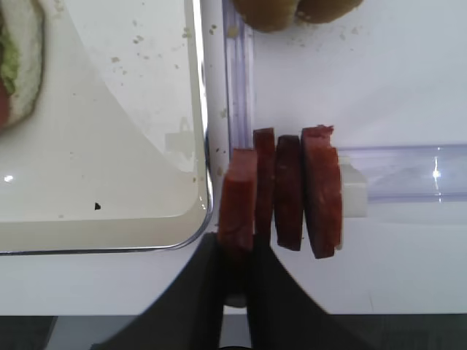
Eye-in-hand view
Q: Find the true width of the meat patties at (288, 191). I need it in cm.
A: 1.3
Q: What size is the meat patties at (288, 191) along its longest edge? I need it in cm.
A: 5.5
